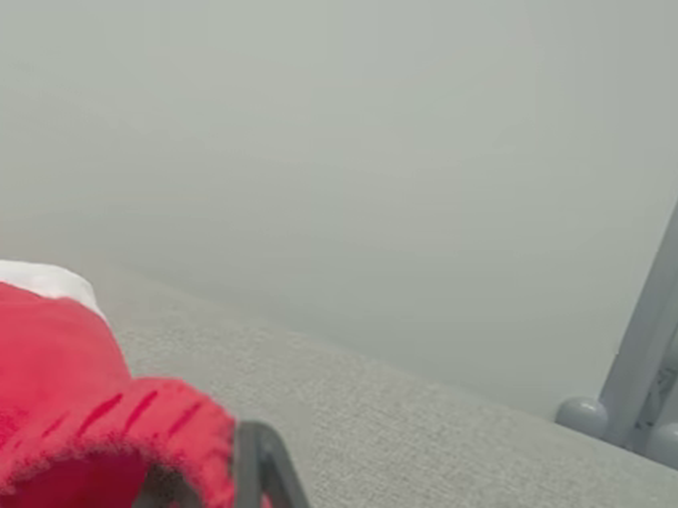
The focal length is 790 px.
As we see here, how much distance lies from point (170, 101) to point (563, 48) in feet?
1.144

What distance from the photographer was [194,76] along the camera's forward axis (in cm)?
74.4

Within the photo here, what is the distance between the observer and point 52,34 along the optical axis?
0.798 meters

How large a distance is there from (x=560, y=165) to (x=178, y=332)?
349 millimetres

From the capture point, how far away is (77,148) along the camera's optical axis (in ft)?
2.711

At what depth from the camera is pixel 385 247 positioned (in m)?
0.713

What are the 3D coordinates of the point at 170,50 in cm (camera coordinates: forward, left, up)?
(74.9, 15.8, 18.8)

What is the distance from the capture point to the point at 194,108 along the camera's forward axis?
0.754 m

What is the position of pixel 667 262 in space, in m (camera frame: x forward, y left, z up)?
(0.631, -0.238, -0.009)

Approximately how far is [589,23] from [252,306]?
14.80 inches

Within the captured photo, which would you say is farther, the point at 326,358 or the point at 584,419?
the point at 584,419

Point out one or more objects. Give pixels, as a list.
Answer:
- red waistband (16, 443)

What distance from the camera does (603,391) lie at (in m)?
0.676

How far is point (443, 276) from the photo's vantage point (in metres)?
0.700

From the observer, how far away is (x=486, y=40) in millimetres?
637

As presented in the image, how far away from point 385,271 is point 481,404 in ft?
1.043
